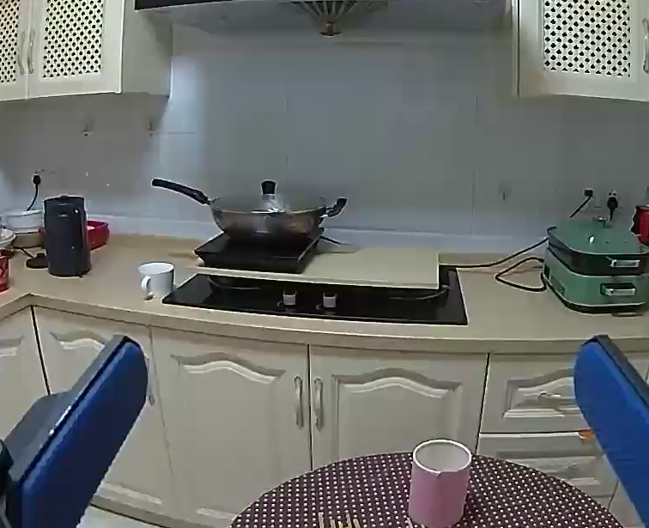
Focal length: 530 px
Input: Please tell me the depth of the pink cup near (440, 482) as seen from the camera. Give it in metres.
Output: Roughly 0.64 meters
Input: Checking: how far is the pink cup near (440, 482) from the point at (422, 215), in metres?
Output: Roughly 1.09 meters
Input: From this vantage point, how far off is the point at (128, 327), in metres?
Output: Roughly 1.27 meters
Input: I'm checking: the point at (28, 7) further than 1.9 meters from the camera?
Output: No
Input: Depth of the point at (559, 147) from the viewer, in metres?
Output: Roughly 1.48 meters
